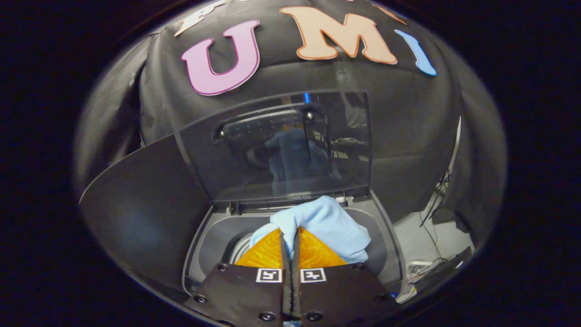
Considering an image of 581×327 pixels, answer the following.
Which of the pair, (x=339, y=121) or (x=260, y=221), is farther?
(x=260, y=221)

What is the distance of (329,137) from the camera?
0.23m

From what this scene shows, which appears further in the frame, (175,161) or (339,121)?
(175,161)

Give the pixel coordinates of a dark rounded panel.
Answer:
[140,200]

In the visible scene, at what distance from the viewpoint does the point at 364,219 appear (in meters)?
0.24

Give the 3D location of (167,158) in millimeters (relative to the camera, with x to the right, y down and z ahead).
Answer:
(-248, -26, 213)

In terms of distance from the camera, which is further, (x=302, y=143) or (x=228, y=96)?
(x=228, y=96)

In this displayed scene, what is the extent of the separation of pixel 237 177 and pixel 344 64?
0.42 metres

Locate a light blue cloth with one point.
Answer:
(328, 225)

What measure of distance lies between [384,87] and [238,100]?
431mm

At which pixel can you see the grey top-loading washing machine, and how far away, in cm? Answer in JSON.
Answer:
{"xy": [206, 240], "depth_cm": 23.5}

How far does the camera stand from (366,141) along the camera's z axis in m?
0.23

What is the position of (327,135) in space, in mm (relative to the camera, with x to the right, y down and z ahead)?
(52, -63, 224)

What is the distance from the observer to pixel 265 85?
33.5cm

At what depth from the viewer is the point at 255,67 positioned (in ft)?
0.98

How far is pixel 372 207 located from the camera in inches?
9.68

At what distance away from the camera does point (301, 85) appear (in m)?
0.33

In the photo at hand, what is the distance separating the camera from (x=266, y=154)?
24.6 centimetres

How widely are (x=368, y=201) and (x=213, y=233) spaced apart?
334 mm

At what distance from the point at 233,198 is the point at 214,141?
15.1cm
